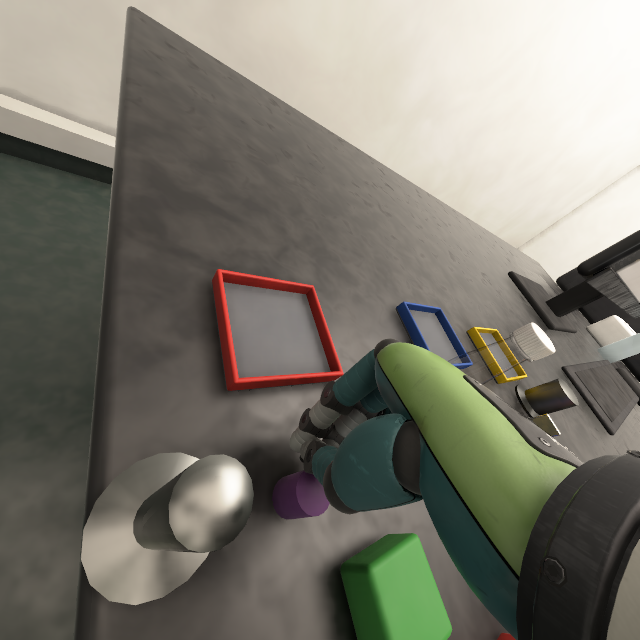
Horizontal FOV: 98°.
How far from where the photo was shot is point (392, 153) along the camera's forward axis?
5.059ft

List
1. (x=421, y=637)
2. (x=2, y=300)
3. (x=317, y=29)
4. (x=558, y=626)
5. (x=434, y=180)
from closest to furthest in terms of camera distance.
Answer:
1. (x=558, y=626)
2. (x=421, y=637)
3. (x=2, y=300)
4. (x=317, y=29)
5. (x=434, y=180)

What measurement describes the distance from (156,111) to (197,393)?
34.1cm

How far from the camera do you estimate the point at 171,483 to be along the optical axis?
8.7cm

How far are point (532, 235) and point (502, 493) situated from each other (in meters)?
3.53

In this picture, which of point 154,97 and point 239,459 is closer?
point 239,459

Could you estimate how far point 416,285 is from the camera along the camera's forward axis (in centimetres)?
47.6

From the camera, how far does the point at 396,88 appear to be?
4.147 feet

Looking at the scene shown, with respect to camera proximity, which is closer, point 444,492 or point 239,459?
point 444,492

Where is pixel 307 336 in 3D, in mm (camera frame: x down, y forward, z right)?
(15, 257, -12)

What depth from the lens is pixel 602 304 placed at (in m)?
1.49

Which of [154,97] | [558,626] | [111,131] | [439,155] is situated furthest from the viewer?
[439,155]

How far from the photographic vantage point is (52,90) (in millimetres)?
959

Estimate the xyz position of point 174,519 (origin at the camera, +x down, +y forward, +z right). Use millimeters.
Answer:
(53, 73, -38)

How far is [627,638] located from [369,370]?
108mm

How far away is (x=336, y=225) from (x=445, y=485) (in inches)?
15.85

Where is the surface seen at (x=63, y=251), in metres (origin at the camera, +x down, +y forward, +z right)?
(-0.227, 0.923, -0.850)

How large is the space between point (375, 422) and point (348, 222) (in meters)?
0.41

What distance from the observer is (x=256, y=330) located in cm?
22.8

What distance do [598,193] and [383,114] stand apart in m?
2.42

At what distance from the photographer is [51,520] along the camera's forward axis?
60.8cm

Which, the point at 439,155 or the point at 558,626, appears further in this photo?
the point at 439,155

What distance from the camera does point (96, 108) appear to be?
1.03 metres
